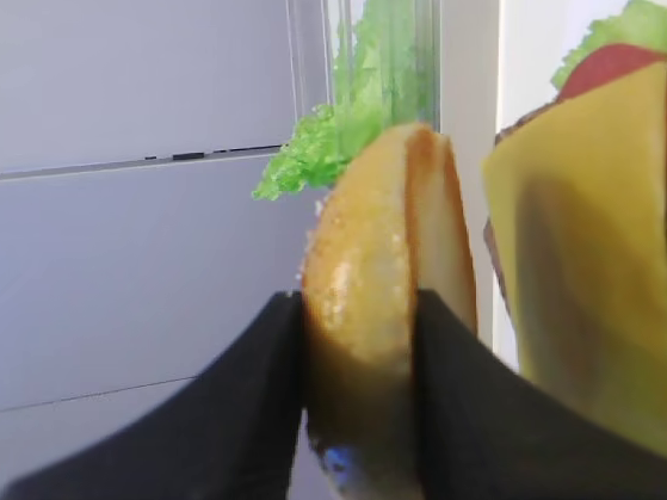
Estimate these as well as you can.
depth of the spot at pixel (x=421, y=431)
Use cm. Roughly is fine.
10 cm.
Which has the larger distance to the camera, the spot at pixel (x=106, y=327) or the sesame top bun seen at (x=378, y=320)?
The spot at pixel (x=106, y=327).
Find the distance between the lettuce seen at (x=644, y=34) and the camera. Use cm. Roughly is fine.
13 cm.
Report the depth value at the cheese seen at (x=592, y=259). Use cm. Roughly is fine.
14 cm.
